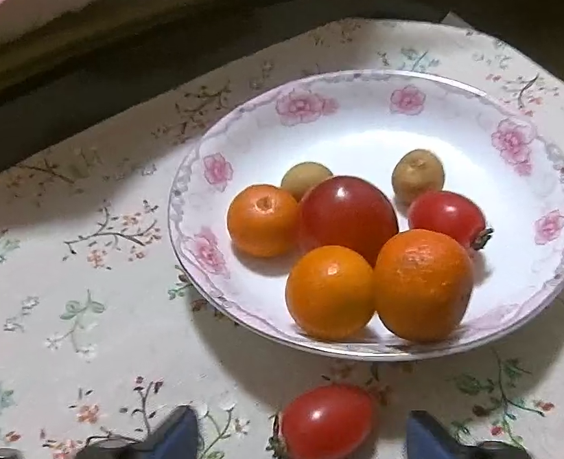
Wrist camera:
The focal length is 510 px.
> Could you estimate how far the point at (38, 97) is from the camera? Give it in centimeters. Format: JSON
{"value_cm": 29.1}
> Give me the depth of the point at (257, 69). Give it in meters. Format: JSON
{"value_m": 0.344}
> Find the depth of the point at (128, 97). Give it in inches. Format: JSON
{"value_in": 12.8}
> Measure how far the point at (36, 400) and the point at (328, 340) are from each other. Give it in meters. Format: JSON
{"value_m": 0.133}
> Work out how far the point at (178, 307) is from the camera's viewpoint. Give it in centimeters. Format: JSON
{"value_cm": 22.7}
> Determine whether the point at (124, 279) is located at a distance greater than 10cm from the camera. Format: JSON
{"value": true}
